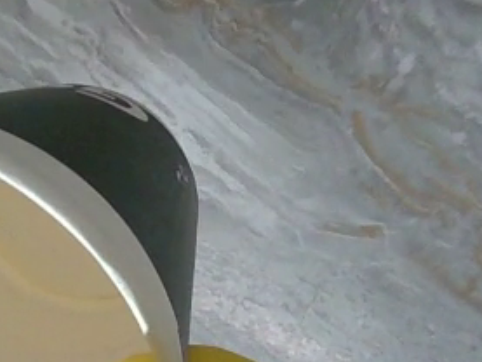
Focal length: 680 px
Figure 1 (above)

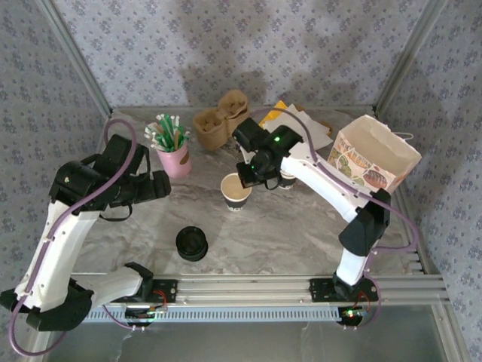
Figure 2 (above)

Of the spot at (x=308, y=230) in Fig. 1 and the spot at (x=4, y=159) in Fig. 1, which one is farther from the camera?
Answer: the spot at (x=308, y=230) in Fig. 1
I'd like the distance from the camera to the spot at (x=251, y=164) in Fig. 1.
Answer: 29.0 cm
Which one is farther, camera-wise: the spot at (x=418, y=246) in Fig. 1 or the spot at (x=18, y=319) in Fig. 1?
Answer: the spot at (x=418, y=246) in Fig. 1
